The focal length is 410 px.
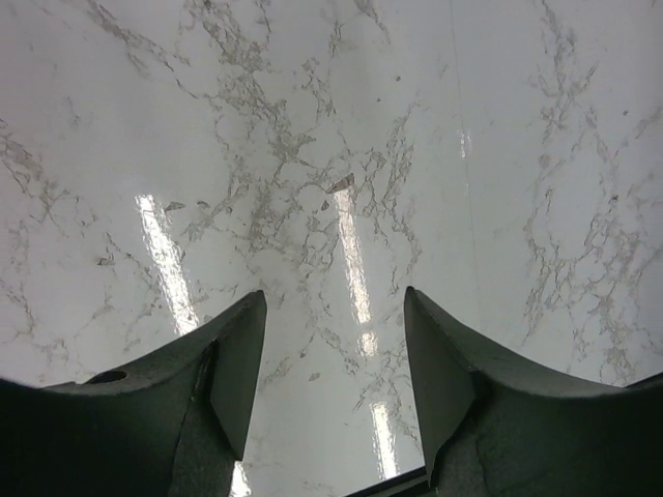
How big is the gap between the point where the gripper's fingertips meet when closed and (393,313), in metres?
0.22

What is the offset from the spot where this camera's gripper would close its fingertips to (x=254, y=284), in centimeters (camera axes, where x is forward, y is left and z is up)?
(17.3, 6.4, -0.8)

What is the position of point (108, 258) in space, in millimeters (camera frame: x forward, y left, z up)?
(289, 164, -6)

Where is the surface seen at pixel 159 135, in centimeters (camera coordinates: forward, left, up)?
(28.0, 12.4, 8.0)

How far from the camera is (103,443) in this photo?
52mm

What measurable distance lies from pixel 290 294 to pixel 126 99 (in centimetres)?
18.3

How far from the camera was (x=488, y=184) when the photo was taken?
359 millimetres

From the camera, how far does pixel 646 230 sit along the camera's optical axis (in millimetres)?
422

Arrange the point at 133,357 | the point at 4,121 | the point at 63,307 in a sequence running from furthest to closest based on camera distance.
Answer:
the point at 133,357, the point at 63,307, the point at 4,121

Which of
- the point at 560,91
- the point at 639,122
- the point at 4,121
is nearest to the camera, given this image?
the point at 4,121

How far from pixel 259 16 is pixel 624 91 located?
336 mm

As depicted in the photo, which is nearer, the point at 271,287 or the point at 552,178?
the point at 271,287

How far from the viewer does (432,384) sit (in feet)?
0.35

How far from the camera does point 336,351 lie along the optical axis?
1.166 feet

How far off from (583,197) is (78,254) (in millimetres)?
438

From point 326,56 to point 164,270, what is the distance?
199mm

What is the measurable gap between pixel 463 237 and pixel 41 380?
0.35 meters

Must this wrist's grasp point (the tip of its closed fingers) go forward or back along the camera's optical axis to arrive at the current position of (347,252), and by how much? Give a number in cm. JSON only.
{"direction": "forward", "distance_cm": 18.8}

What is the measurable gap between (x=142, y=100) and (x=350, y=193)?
0.532ft

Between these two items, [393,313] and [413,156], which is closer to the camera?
[413,156]

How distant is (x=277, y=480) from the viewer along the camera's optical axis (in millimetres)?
370

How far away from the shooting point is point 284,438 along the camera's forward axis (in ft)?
1.19

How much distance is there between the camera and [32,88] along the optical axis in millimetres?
255

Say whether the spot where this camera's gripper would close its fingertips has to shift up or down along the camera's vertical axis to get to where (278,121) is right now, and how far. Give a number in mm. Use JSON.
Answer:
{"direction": "up", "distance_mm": 114}

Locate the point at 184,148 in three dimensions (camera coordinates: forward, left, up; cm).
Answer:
(28.7, 10.8, 7.2)

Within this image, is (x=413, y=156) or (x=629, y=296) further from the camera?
(x=629, y=296)

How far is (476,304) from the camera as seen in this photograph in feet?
1.26
